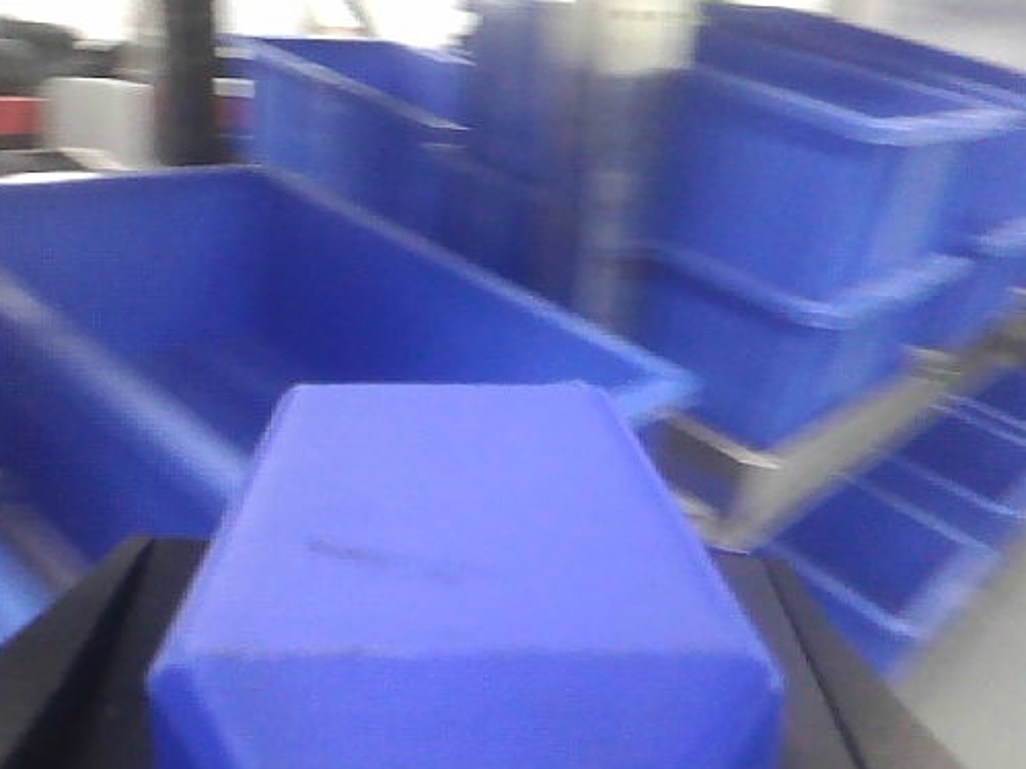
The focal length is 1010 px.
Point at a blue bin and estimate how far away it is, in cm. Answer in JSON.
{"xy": [434, 597], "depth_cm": 7.9}
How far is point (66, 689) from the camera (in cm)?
8.7
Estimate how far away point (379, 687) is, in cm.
7.0
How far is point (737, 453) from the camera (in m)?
0.868
